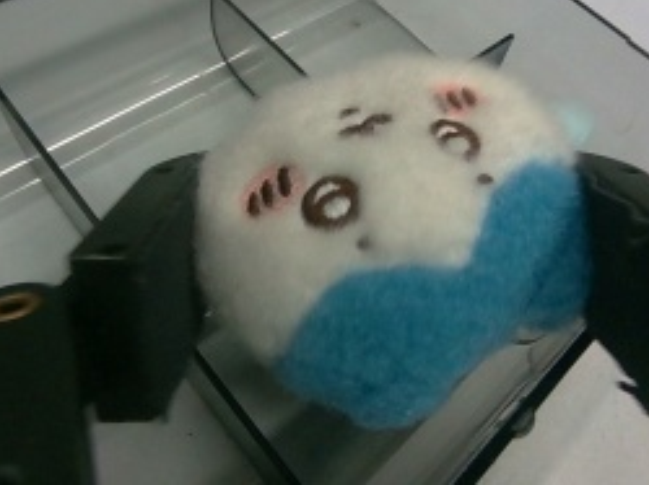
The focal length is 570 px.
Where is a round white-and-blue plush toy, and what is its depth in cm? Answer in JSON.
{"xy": [395, 232], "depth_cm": 6.7}
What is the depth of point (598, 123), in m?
0.152
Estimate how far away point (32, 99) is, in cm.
13.5
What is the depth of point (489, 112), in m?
0.077
